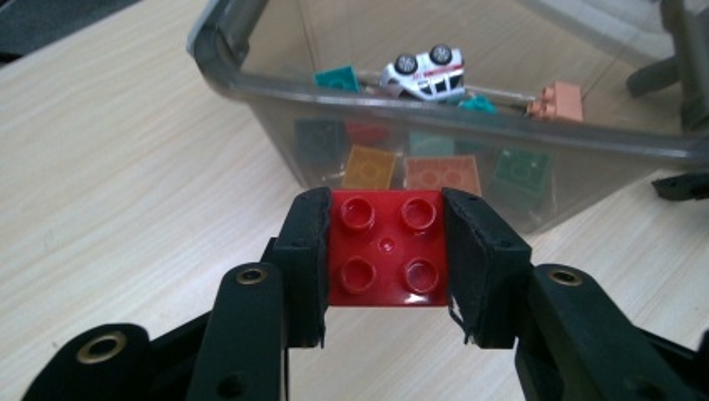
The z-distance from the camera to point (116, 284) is two hundred fifty-three millimetres.
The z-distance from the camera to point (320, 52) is two hundred ninety-seven millimetres.
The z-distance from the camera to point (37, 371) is two hundred thirty millimetres.
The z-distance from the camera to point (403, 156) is one hundred ninety-two millimetres.
